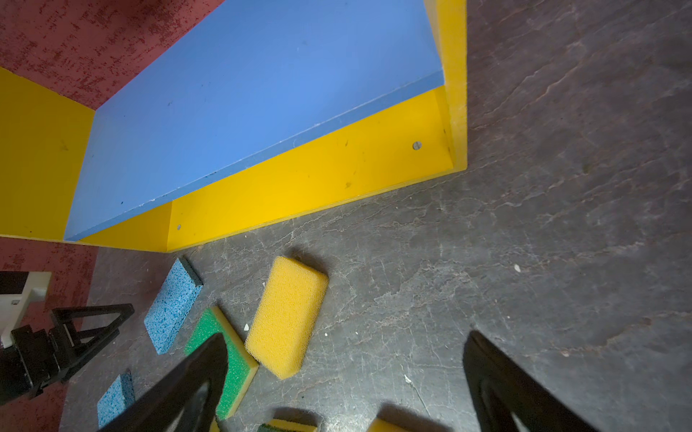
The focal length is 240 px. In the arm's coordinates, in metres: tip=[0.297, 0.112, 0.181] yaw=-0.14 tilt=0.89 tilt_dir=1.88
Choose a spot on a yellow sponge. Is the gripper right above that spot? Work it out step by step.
Yellow sponge: at (277, 339)
Where the gripper would land: (425, 318)
Offset right in the picture ≈ -0.160 m
Offset up in the picture ≈ -0.027 m
Picture right, in the arm's axes = (cos(yaw), sin(yaw)) = (cos(-0.14), sin(-0.14)) = (0.990, -0.140)
Picture up, in the arm's axes = (-sin(yaw), cos(yaw)) = (0.140, 0.990)
Move = offset right × picture right + offset up × picture up = -0.160 × (0.990, -0.140) + (-0.027) × (0.140, 0.990) = (-0.162, -0.004) m
Target = tip + move = (0.297, 0.112) + (-0.162, -0.004) = (0.135, 0.108) m
Distance to move = √((-0.162)² + (-0.004)²) = 0.162 m
Lined up (within 0.02 m)? 0.162 ≥ 0.02, so no
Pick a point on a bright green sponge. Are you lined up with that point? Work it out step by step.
Bright green sponge: at (212, 323)
Where the gripper would land: (425, 318)
Offset right in the picture ≈ -0.280 m
Offset up in the picture ≈ -0.016 m
Picture right, in the arm's axes = (cos(yaw), sin(yaw)) = (cos(-0.14), sin(-0.14)) = (0.990, -0.140)
Picture up, in the arm's axes = (-sin(yaw), cos(yaw)) = (0.140, 0.990)
Move = offset right × picture right + offset up × picture up = -0.280 × (0.990, -0.140) + (-0.016) × (0.140, 0.990) = (-0.279, 0.023) m
Target = tip + move = (0.297, 0.112) + (-0.279, 0.023) = (0.018, 0.135) m
Distance to move = √((-0.279)² + 0.023²) = 0.280 m
Lined up (within 0.02 m)? 0.280 ≥ 0.02, so no
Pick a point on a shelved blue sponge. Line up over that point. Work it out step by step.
Shelved blue sponge: at (181, 287)
Where the gripper would land: (425, 318)
Offset right in the picture ≈ -0.375 m
Offset up in the picture ≈ 0.029 m
Picture right, in the arm's axes = (cos(yaw), sin(yaw)) = (cos(-0.14), sin(-0.14)) = (0.990, -0.140)
Picture up, in the arm's axes = (-sin(yaw), cos(yaw)) = (0.140, 0.990)
Move = offset right × picture right + offset up × picture up = -0.375 × (0.990, -0.140) + 0.029 × (0.140, 0.990) = (-0.367, 0.081) m
Target = tip + move = (0.297, 0.112) + (-0.367, 0.081) = (-0.070, 0.193) m
Distance to move = √((-0.367)² + 0.081²) = 0.376 m
Already lined up (within 0.02 m)? 0.376 ≥ 0.02, so no
